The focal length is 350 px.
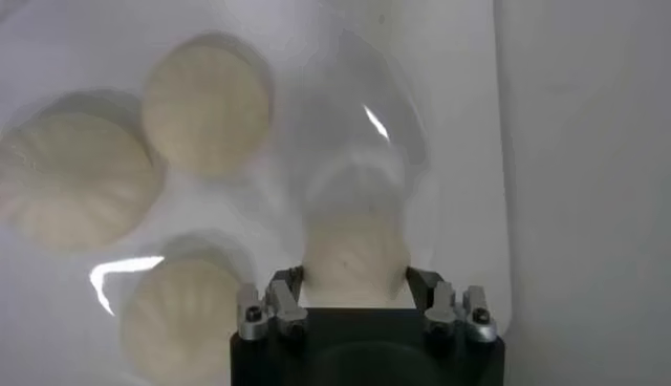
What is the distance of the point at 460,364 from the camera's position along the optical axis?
0.134 meters

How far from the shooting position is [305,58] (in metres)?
0.253

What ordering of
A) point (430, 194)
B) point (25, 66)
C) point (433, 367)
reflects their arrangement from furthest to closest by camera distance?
point (430, 194) → point (25, 66) → point (433, 367)

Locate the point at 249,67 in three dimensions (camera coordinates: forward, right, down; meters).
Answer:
(0.240, -0.062, -0.092)

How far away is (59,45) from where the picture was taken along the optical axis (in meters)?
0.197

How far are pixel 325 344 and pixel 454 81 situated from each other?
9.97 inches

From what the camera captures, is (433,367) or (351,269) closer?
(433,367)

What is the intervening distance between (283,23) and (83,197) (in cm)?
17.1

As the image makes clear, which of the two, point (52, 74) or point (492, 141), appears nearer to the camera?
point (52, 74)

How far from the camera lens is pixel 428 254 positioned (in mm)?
303

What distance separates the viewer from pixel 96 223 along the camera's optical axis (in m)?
0.204

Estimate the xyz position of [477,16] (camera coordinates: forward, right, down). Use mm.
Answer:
(308, 125, -165)

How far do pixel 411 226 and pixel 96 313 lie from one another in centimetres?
23.7

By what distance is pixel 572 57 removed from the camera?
287 mm

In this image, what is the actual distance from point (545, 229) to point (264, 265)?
26.2 cm

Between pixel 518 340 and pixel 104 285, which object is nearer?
pixel 104 285

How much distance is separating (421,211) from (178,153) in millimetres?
195

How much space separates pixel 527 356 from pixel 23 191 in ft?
1.424

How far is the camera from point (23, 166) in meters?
0.188

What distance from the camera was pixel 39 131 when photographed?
19.2cm

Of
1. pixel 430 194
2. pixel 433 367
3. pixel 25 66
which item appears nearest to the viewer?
pixel 433 367

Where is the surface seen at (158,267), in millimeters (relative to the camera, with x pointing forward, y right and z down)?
(233, -122, 46)

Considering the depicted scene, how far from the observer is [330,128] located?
0.872 feet
